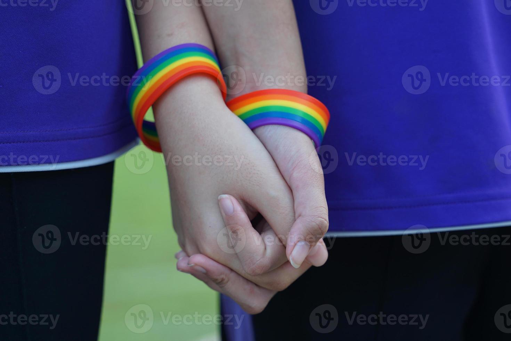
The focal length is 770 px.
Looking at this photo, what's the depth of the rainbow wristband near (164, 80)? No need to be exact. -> 48 cm.
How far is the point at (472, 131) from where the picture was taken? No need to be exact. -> 51 cm.
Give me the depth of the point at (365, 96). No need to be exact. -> 51 cm.
